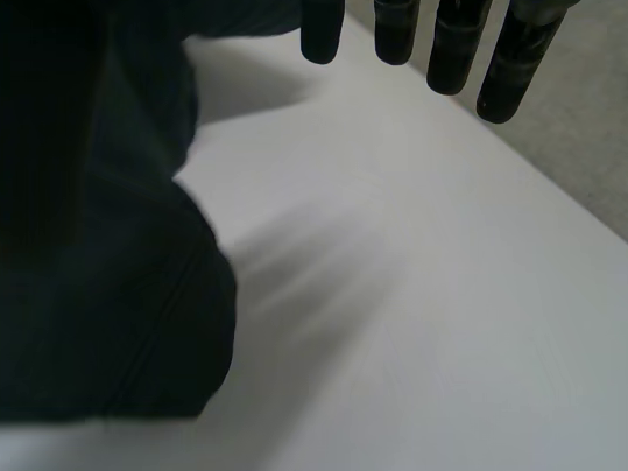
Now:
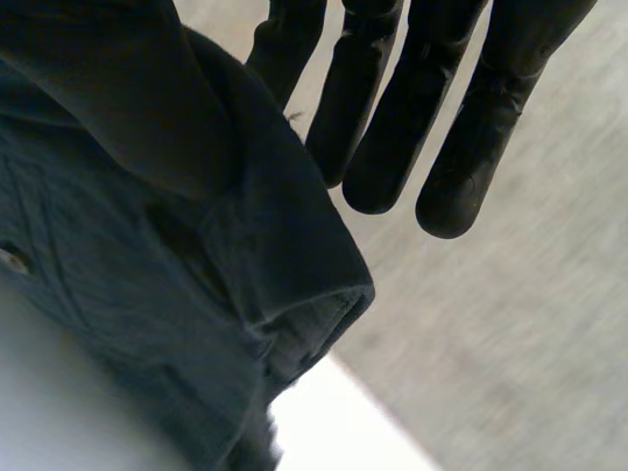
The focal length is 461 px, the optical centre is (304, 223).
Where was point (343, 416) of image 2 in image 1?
[486, 157]
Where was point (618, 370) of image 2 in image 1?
out of view
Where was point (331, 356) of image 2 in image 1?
[464, 108]
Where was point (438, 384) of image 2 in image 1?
[596, 118]
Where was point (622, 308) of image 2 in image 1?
out of view
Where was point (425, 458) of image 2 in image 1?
[576, 202]
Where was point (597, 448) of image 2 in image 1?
out of view
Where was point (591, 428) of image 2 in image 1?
out of view
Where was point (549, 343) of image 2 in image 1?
out of view
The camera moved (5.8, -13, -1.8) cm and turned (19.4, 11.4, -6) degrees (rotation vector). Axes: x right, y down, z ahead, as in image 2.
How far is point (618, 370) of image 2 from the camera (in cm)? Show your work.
Same point in image 1: out of view, so can't triangulate
Estimated depth ≈ 60.3 cm
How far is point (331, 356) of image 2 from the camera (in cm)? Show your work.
Same point in image 1: (464, 108)
Lens distortion: small
Corrected for the turn = (464, 108) rotated by (-19.4, -11.4, 6) degrees = (366, 280)
Disparity in y = 280 - 356 = -76 px
Pixels from centre = 280 - 223 = 57 px
Depth = (focal length · move down - pixels from centre · move ahead) / disparity = (461 · (-13) - 57 · (-1.8)) / (-76) = (-5993 - (-102.6)) / (-76) = -5890.4 / (-76) = 77.5 cm
